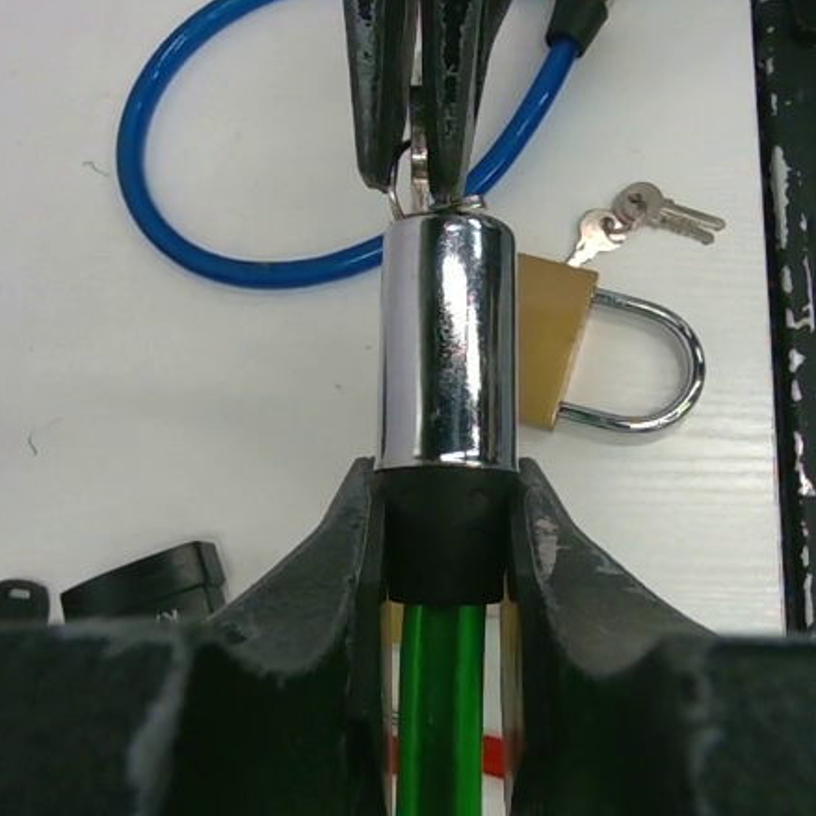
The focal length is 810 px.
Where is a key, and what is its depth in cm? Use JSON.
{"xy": [640, 207], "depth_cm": 33.8}
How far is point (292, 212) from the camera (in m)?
0.363
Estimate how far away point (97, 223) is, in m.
0.376
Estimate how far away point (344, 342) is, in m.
0.339
